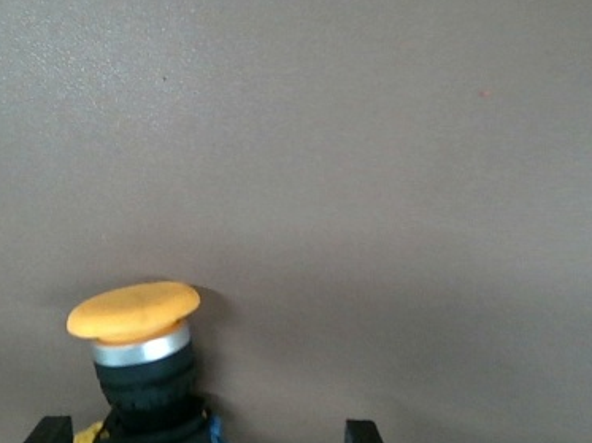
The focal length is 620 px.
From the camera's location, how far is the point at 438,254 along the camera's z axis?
0.202 metres

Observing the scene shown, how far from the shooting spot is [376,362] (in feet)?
0.667

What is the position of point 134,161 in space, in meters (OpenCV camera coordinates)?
(-0.052, -0.019, 0.195)

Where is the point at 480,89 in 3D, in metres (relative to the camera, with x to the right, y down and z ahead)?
(0.058, -0.042, 0.198)

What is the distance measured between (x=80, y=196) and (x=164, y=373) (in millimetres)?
65

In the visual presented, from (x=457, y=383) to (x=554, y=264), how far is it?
5.0cm

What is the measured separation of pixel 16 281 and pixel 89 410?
4.9 centimetres

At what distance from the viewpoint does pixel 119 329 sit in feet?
0.548

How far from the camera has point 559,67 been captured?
19.9 cm

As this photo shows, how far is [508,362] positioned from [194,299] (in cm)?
10.5

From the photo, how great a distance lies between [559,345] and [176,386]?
12.4 cm

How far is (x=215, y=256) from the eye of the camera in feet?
0.651

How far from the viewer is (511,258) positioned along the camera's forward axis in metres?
0.203

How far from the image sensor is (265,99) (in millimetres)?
196

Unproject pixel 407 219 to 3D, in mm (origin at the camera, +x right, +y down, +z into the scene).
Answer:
(35, -1, 200)

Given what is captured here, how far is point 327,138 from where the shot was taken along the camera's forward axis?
0.648ft

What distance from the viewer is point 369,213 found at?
0.655 feet

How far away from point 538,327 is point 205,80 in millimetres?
134
